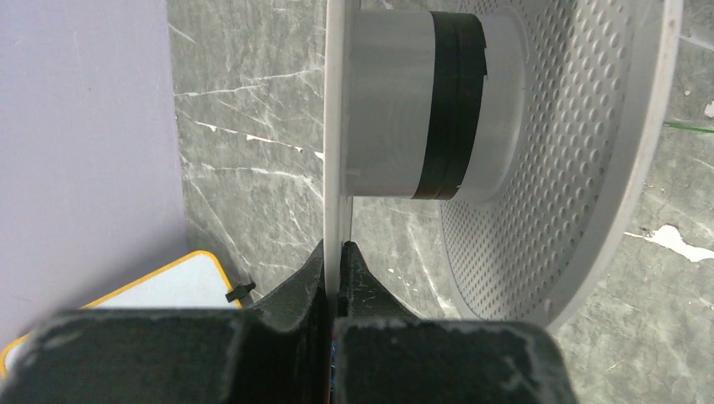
Does the gap between the lens and pixel x=601, y=28 exceed 4.3 cm? Write 1 for yes and 0 for no. Answer: 1
Need to know if pixel x=244, y=187 is further from the camera than pixel x=290, y=76. Write 1 for yes and 0 for no. Answer: 1
camera-to-pixel x=660, y=237 minus camera-to-pixel x=415, y=29? Roughly is fine. Answer in a sentence. Answer: The distance from the camera to pixel x=660, y=237 exceeds that to pixel x=415, y=29 by 10 cm.
Need depth of pixel x=659, y=164 from the camera. Roughly is fine. Answer in a sentence. Answer: Pixel x=659, y=164 is at a depth of 23 cm.
Quick one: depth of pixel x=632, y=144? Roughly is fine. Answer in a sentence. Answer: The image puts pixel x=632, y=144 at a depth of 8 cm.
Checking: how far is pixel x=290, y=76 from pixel x=415, y=29? Roughly is fine. Answer in a sentence. Answer: From pixel x=290, y=76 to pixel x=415, y=29 it is 28 cm.
